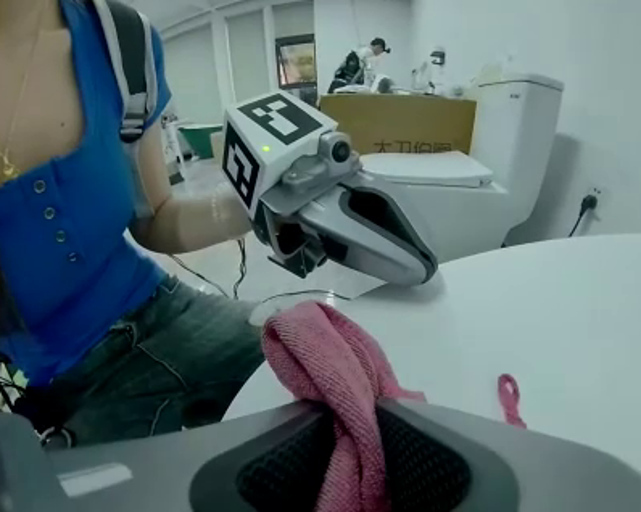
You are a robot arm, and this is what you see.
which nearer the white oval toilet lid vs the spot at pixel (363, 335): The spot at pixel (363, 335).
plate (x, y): No plate in view.
